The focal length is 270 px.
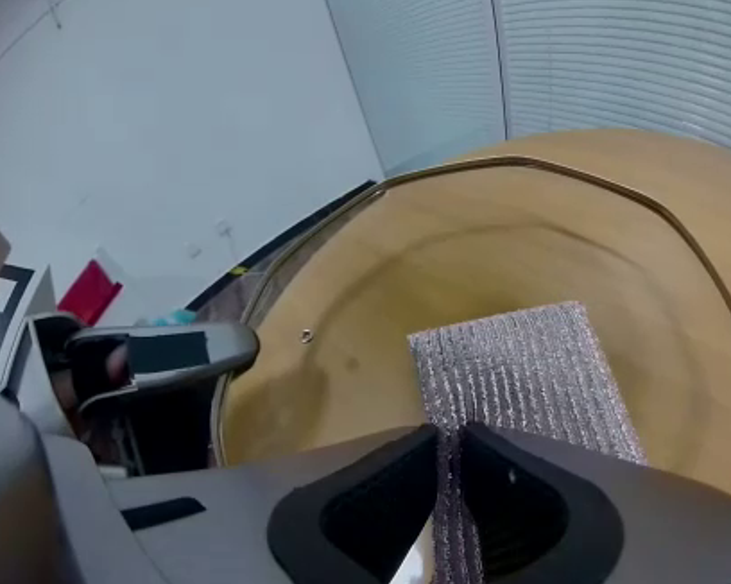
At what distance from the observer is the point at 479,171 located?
33.9cm

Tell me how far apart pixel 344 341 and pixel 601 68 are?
0.768 m

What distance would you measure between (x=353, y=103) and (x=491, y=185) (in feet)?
5.296

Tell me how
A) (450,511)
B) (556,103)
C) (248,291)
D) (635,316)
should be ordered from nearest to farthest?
(450,511) → (635,316) → (556,103) → (248,291)

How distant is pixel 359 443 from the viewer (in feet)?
0.284

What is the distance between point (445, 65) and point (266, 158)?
4.036ft

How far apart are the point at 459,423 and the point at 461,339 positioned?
0.038 metres

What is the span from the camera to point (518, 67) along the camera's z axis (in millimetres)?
542

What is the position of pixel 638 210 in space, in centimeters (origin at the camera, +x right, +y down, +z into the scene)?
(27.5, -9.1, 18.0)

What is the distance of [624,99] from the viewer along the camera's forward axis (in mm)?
341

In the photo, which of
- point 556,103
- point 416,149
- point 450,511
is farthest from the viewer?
point 416,149

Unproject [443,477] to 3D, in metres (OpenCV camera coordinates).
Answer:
(0.028, 0.079, 0.098)

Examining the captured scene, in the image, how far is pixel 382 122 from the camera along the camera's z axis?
1.400 meters

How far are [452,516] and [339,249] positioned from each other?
28.0 cm

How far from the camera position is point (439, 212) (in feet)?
0.982

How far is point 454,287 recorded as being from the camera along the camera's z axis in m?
0.216

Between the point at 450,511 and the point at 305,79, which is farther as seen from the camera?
the point at 305,79

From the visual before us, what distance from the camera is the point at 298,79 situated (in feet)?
4.531

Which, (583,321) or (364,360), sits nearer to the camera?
(583,321)

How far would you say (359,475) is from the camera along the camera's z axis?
2.64 inches

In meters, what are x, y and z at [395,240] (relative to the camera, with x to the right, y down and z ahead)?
(0.031, -0.056, 0.293)

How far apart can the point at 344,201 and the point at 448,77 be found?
1269mm

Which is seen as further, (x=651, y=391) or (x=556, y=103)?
(x=556, y=103)
